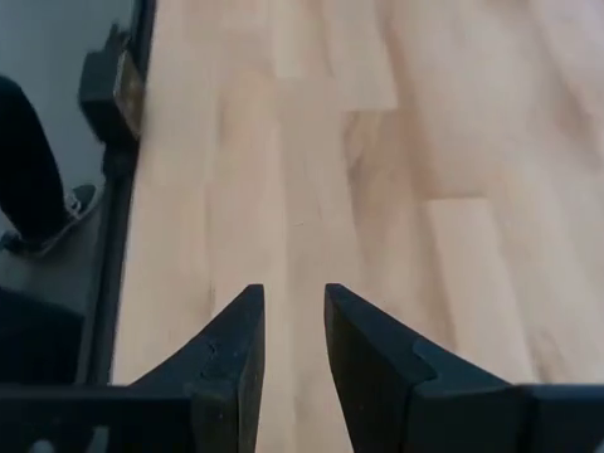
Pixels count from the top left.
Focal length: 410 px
- Check which of point (67, 205) and point (410, 229) is farther from the camera.
A) point (67, 205) B) point (410, 229)
- A
- Check which of point (598, 30) and point (195, 67) is farther from the camera.
A) point (598, 30) B) point (195, 67)
- A
- Check which of point (364, 384) and point (108, 305) is farther from the camera.
A) point (364, 384) B) point (108, 305)
- B
